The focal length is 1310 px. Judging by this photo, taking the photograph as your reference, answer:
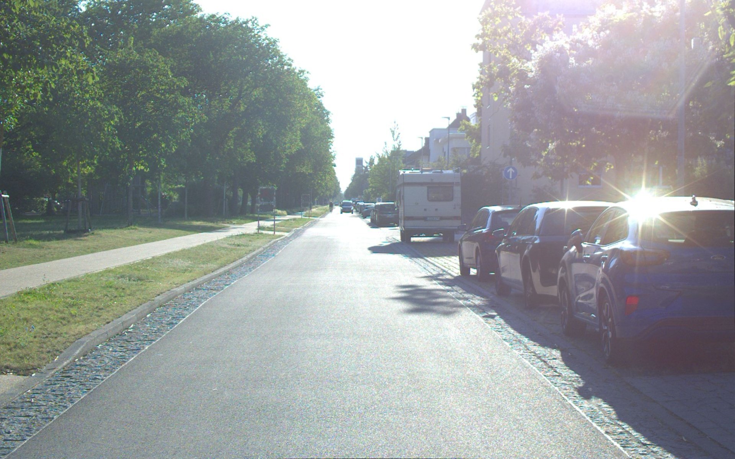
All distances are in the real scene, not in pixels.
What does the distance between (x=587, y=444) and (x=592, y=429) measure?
485 mm

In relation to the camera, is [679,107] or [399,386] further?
[679,107]

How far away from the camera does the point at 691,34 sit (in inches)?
1251

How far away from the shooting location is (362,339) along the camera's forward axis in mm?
14089

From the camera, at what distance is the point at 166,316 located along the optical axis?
55.7 ft

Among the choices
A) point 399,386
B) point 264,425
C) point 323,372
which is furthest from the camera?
point 323,372

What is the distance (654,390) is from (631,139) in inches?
955

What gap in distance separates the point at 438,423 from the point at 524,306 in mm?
9754

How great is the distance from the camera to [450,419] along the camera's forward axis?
9.17 m

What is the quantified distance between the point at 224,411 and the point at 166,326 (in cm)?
654

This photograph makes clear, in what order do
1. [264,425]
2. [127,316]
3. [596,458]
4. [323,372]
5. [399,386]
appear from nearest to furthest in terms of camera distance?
[596,458]
[264,425]
[399,386]
[323,372]
[127,316]

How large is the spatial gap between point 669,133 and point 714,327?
1863cm

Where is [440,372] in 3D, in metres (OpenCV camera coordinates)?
(0.67, 1.30, 11.64)

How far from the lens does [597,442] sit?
859 cm

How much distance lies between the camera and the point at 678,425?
930cm

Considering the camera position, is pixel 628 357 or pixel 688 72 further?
pixel 688 72

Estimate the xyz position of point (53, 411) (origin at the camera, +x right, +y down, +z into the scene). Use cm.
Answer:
(-229, 136, 962)

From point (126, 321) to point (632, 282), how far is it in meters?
6.53

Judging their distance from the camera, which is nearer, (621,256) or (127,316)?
(621,256)

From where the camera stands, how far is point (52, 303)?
17.2 m

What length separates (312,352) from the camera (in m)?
12.9

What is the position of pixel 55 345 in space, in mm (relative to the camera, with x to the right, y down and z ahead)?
(-3083, 1198, 13077)

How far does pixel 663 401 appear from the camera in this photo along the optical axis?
1038 cm
